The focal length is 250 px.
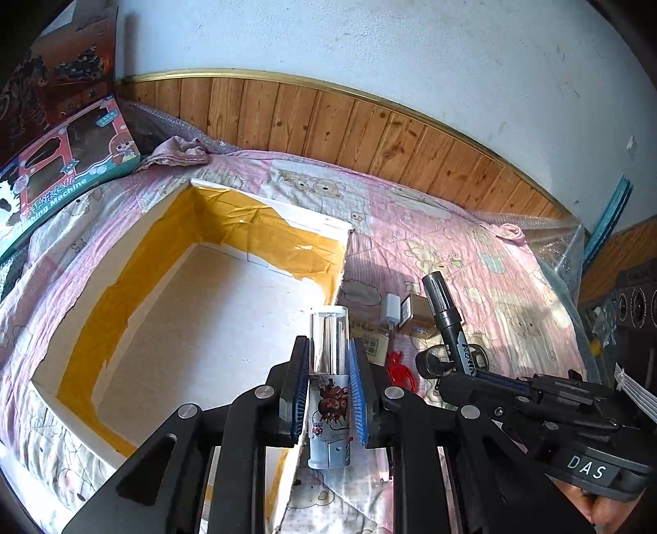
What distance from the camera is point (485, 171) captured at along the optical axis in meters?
0.585

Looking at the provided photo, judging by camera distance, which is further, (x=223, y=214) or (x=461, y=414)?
(x=223, y=214)

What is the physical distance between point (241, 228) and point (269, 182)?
257 mm

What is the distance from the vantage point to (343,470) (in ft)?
0.714

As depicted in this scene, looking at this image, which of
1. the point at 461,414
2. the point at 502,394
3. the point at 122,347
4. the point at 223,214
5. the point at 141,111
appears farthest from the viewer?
the point at 141,111

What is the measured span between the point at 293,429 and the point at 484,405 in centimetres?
9.6

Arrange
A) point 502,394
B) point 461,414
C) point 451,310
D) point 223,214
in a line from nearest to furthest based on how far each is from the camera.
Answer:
point 461,414, point 502,394, point 451,310, point 223,214

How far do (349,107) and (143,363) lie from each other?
2.104 feet

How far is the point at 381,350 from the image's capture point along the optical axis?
1.001 ft

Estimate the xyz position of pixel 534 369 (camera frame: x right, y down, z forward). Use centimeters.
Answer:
(43.3, 19.1, 37.3)

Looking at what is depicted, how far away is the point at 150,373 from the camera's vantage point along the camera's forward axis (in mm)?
224

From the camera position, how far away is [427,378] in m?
0.312

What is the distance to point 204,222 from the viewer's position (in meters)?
0.327

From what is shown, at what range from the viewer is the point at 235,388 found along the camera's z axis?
24.9 centimetres

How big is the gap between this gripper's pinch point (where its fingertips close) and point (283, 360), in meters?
0.179

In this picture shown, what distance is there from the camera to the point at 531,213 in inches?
25.84

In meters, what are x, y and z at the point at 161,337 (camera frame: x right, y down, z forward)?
(-0.206, 0.072, 0.256)

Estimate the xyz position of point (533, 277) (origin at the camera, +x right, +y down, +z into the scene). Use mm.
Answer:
(640, -5, 599)

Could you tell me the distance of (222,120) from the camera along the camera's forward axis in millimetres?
524

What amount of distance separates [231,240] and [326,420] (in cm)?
30.2

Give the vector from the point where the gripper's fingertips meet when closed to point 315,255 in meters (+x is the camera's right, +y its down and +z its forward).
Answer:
(-0.017, -0.065, 0.200)

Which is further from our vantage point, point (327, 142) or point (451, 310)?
point (327, 142)

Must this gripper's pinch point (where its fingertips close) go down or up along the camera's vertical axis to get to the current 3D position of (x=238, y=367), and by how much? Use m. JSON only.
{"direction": "down", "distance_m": 0.069}

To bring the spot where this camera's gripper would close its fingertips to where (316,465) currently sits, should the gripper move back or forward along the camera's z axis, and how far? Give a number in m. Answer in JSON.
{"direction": "back", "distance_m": 0.035}

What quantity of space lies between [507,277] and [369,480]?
0.600 metres

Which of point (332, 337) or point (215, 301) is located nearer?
point (332, 337)

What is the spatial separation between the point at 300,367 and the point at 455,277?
0.478m
